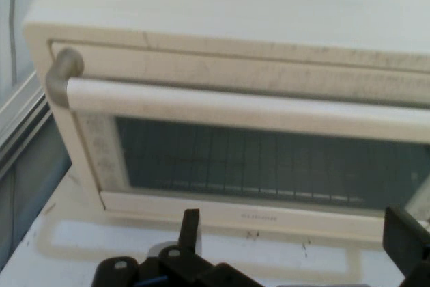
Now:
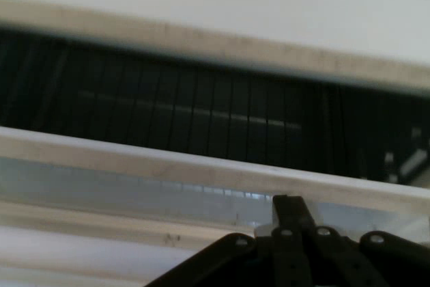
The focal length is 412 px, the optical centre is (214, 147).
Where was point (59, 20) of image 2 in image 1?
[203, 48]
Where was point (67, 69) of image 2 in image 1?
hidden
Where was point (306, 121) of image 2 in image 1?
hidden
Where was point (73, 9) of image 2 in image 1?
[213, 41]
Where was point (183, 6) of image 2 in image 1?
[281, 33]
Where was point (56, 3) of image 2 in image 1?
[203, 38]
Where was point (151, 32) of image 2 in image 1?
[261, 51]
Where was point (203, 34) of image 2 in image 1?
[295, 49]
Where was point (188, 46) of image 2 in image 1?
[286, 58]
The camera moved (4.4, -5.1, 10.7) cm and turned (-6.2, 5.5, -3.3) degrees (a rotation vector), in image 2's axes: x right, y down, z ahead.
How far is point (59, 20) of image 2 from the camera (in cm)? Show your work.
Match in image 1: (203, 48)
Lens distortion: small
With the camera's turn undone = (203, 48) rotated by (6.2, -5.5, 3.3) degrees = (169, -3)
Parallax in x = 169 − 59 = 110 px
Pixels from centre = 169 − 214 = -45 px
Depth = (focal length × move right − pixels from centre × move ahead) / parallax = (412 × 4.4 − (-45) × 10.7) / 110 = (1812.8 − (-481.5)) / 110 = 2294.3 / 110 = 20.9 cm
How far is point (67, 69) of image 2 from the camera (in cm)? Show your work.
Match in image 1: hidden, so can't triangulate
Depth ≈ 50.9 cm
